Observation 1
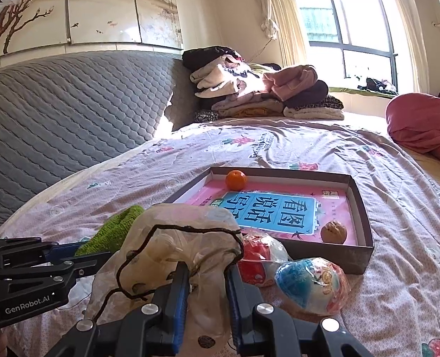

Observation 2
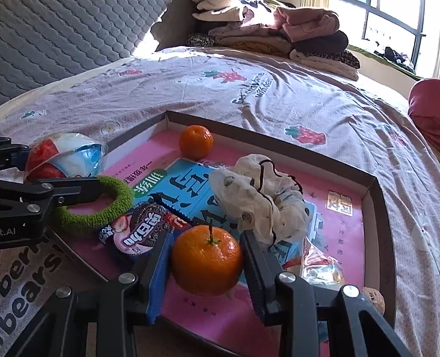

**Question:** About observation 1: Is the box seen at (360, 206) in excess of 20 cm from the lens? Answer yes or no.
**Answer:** yes

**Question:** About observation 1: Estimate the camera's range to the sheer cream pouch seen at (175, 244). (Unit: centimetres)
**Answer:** Approximately 10.1 cm.

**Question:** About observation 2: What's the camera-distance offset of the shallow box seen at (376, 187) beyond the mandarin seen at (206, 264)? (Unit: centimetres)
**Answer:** Around 11.2 cm deeper.

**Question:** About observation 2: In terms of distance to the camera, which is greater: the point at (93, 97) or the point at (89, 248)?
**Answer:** It's the point at (93, 97).

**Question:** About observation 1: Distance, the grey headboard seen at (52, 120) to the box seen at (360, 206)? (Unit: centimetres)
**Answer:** That's roughly 95.6 cm.

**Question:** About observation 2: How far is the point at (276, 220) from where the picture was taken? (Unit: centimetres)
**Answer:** It's roughly 14.1 cm from the lens.

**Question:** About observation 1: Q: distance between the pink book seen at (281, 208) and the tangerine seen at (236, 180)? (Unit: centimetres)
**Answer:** Looks like 11.3 cm.

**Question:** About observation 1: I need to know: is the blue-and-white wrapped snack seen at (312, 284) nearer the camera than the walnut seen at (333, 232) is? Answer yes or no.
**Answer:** yes

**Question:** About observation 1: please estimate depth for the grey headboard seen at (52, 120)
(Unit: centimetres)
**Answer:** 62.7 cm, roughly.

